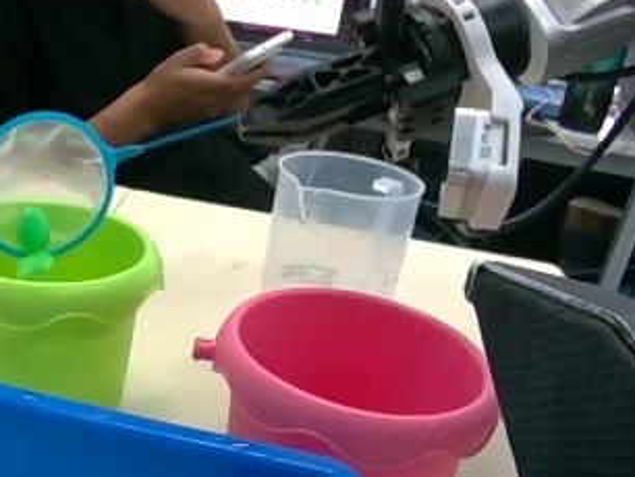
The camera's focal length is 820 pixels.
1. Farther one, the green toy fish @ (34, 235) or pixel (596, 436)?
green toy fish @ (34, 235)
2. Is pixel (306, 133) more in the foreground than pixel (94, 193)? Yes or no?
No.
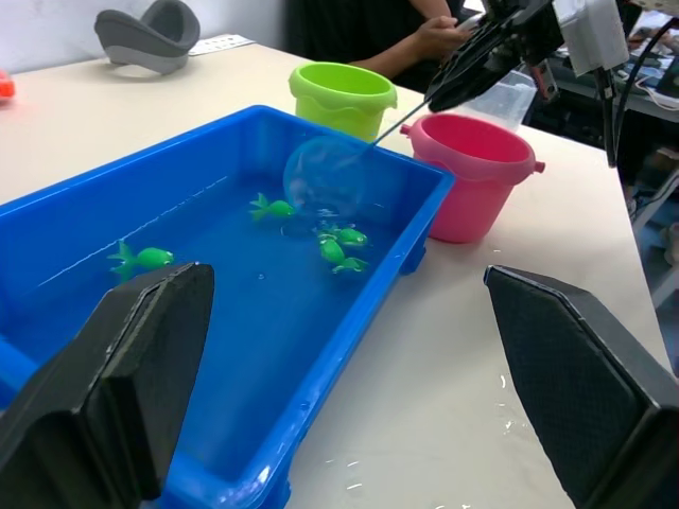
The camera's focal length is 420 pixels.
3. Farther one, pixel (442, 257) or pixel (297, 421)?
pixel (442, 257)
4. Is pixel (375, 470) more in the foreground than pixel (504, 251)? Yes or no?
Yes.
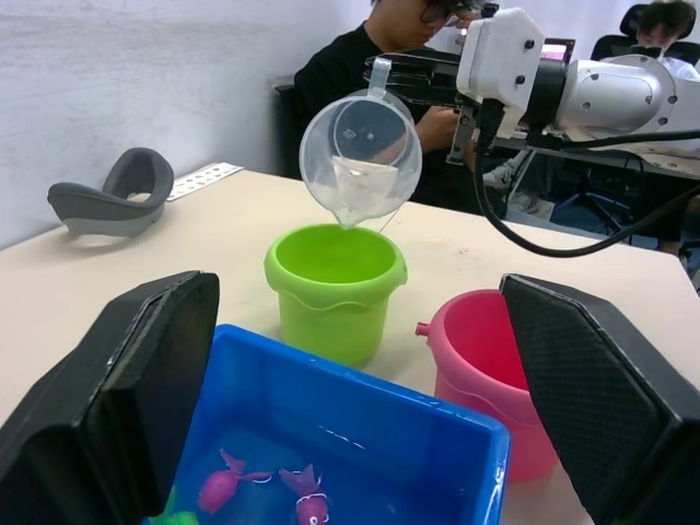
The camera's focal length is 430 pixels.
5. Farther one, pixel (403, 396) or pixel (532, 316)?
pixel (403, 396)
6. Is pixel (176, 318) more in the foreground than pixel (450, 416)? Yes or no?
Yes.
